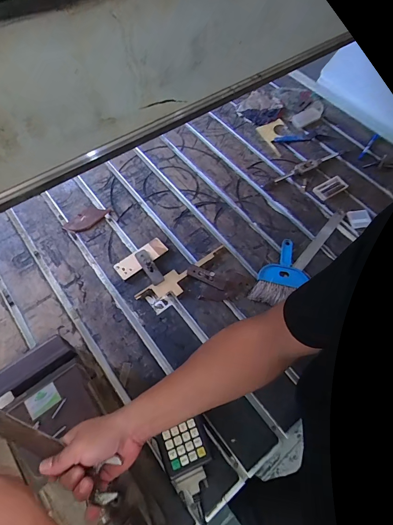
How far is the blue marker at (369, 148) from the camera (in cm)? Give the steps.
Opposite edges: (377, 134), (359, 159)
True size across the view ~ 9.8 cm
Size in the image = sqrt((377 - 359)**2 + (159 - 134)**2) = 31 px
Focal length ~ 300 px
Depth = focal length * true size / size in the image = 300 * 9.8 / 31 = 94.8 cm
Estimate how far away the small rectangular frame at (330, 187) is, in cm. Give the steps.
Opposite edges: (316, 196), (343, 180)
True size across the view ~ 9.1 cm
Size in the image = sqrt((343 - 316)**2 + (196 - 180)**2) = 31 px
Depth = focal length * true size / size in the image = 300 * 9.1 / 31 = 88.1 cm
